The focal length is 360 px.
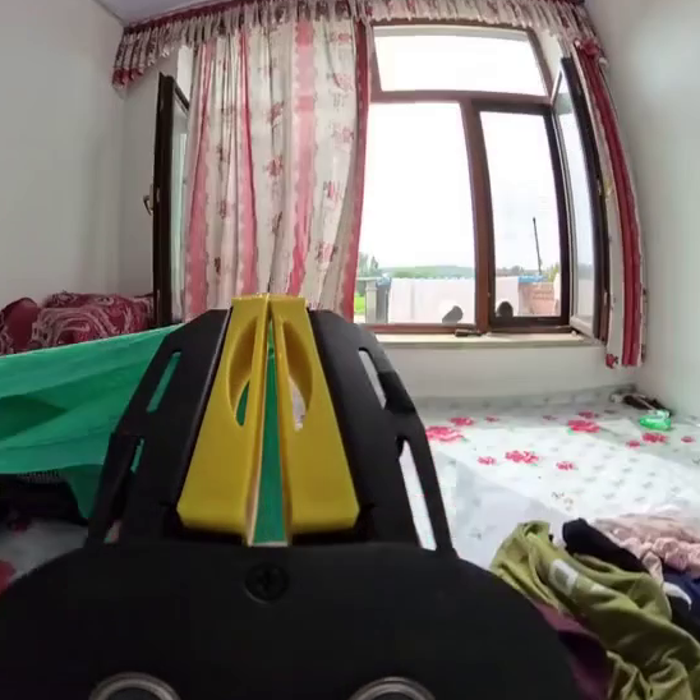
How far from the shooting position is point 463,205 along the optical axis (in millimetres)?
2521

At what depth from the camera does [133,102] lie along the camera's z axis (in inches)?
82.17

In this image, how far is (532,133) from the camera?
7.872 feet

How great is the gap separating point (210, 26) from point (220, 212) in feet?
5.437

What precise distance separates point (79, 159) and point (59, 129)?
10.83 inches

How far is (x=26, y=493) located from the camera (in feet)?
2.672

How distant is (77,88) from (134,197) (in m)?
0.983

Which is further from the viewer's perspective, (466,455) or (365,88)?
(365,88)

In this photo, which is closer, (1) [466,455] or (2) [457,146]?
(1) [466,455]

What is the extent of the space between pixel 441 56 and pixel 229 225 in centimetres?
216.4

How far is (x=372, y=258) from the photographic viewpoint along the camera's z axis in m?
2.565

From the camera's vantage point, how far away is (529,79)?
2.262 m

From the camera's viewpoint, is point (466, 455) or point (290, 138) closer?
point (466, 455)

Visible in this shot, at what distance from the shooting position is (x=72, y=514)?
88.2 centimetres

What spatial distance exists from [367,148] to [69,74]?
2.271 m

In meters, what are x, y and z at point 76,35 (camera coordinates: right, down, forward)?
(-1.837, -2.292, 1.395)

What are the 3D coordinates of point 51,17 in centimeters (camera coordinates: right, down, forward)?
(-185.9, -226.2, 112.9)

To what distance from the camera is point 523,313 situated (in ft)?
8.815

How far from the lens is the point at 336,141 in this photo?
7.285ft

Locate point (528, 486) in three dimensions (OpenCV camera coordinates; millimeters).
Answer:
(773, 573, 1420)

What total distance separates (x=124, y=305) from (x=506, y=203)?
2.775 m
